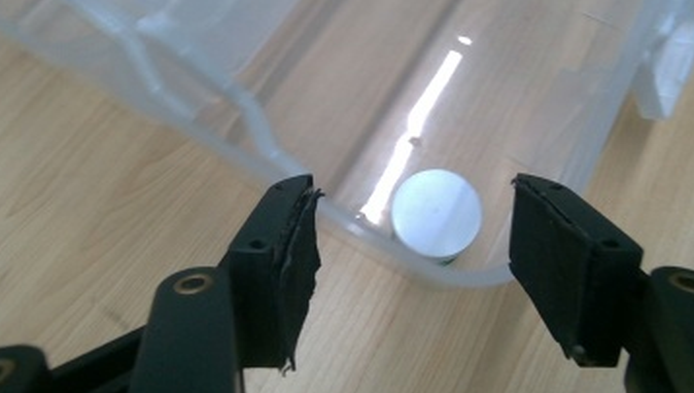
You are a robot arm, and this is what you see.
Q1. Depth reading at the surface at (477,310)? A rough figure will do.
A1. about 22 centimetres

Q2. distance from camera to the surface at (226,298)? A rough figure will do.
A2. about 7 centimetres

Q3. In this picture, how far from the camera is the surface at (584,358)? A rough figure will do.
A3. about 8 centimetres

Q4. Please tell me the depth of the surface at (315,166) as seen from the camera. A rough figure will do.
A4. about 26 centimetres

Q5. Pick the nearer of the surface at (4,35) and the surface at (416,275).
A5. the surface at (416,275)

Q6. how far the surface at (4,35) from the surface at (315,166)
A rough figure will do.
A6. about 25 centimetres

